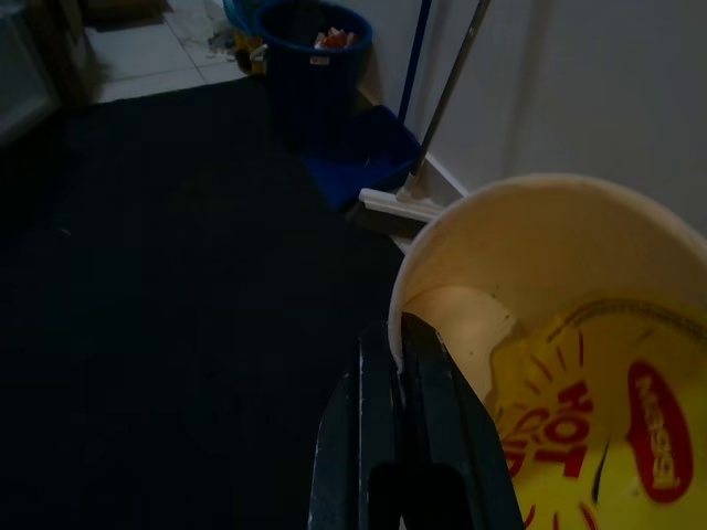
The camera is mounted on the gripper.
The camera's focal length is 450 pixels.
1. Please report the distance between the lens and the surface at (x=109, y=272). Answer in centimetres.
90.0 cm.
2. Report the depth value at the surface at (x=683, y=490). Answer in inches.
3.9 in.
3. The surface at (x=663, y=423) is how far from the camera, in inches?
4.1 in.
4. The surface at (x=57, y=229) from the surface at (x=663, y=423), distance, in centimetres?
110.8 cm.
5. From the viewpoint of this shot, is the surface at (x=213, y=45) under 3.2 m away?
Yes.
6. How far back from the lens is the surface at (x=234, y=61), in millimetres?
1464 mm.
